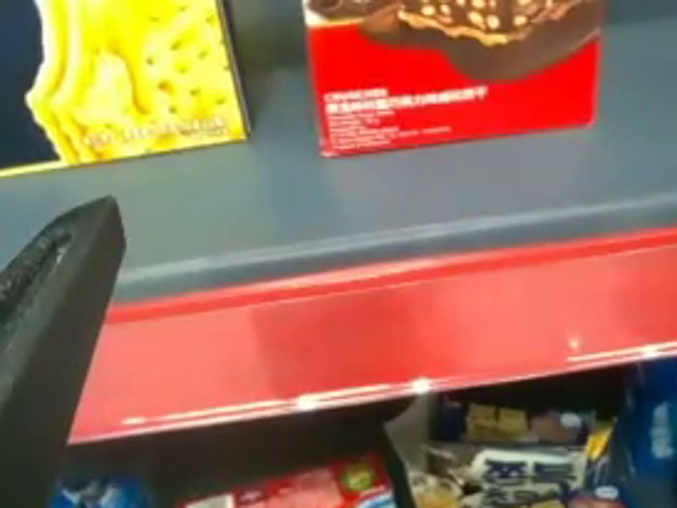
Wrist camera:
Judging by eye, the red shelf lip at pixel (321, 335) is 25.0 centimeters from the camera.
Looking through the camera, the point at (340, 105) is about 28.3 centimeters away.
The point at (524, 318) appears at a camera distance of 25.1 centimeters.
Measured from the camera, the point at (244, 192) is 28.8 centimeters away.
The point at (177, 167) has a depth from the camera of 30.9 centimeters.
